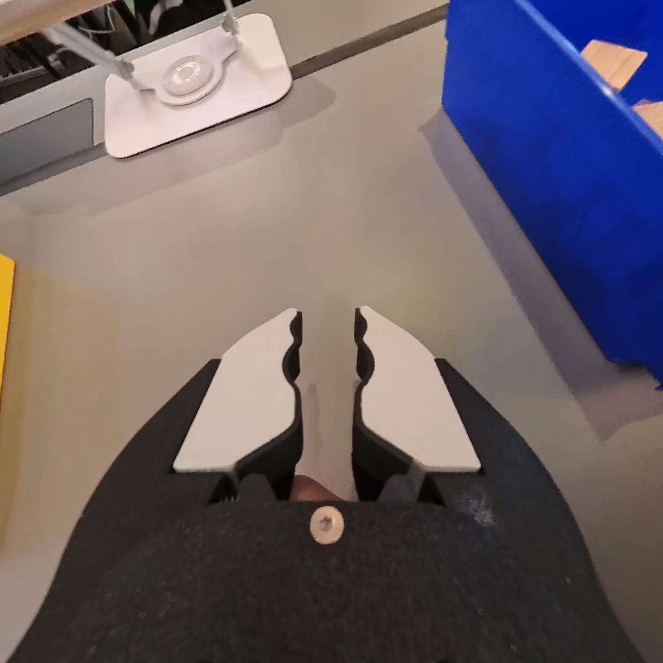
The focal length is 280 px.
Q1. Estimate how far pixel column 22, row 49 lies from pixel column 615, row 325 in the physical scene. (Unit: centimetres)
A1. Estimated: 309.4cm.

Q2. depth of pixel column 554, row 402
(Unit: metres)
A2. About 0.180m.

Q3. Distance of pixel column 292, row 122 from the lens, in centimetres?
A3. Its depth is about 29.0cm.

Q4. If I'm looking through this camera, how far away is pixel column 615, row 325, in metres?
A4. 0.164m from the camera.

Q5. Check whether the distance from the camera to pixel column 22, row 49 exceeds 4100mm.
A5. no

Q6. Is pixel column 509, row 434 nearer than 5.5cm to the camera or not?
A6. no

